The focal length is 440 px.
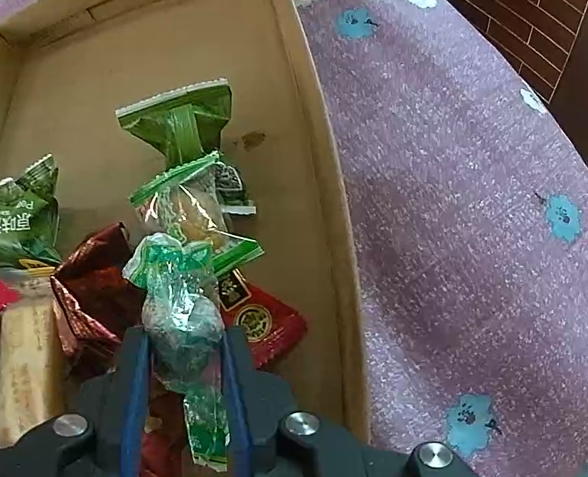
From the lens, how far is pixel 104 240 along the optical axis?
149 millimetres

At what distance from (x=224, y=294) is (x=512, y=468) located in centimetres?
13.1

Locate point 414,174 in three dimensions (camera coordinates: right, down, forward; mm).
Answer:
(53, -26, 182)

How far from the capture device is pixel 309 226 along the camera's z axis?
178mm

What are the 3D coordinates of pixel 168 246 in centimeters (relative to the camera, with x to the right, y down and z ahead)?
(-3.7, 0.3, 12.5)

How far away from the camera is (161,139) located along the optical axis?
0.178 metres

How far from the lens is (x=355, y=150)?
190 mm

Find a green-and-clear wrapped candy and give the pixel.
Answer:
(181, 314)

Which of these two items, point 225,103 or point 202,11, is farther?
point 202,11

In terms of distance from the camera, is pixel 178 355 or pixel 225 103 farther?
pixel 225 103

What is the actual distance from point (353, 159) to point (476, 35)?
12.4cm

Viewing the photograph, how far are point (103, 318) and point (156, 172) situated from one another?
0.085 m

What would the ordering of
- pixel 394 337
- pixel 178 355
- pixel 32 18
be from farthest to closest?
pixel 32 18
pixel 394 337
pixel 178 355

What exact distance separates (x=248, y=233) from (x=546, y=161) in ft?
0.478

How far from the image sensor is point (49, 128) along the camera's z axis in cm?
22.7

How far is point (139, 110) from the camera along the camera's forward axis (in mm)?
170

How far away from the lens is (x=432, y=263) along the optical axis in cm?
16.8

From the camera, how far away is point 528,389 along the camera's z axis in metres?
0.143
